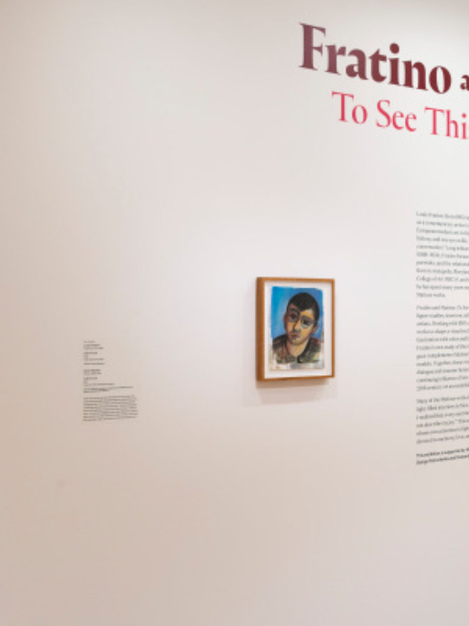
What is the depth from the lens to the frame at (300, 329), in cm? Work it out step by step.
Edges: (295, 278), (295, 379)
True size across the line of sight: about 36.2 cm
Size in the image = 379 - 278 = 101 px
Focal length: about 910 px
Depth = focal length * true size / size in the image = 910 * 36.2 / 101 = 326.2 cm
